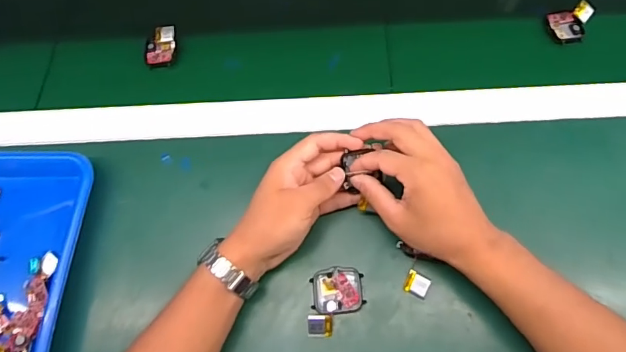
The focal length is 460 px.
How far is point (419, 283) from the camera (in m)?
0.420
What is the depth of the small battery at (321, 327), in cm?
41.3
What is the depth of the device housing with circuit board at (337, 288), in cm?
42.8
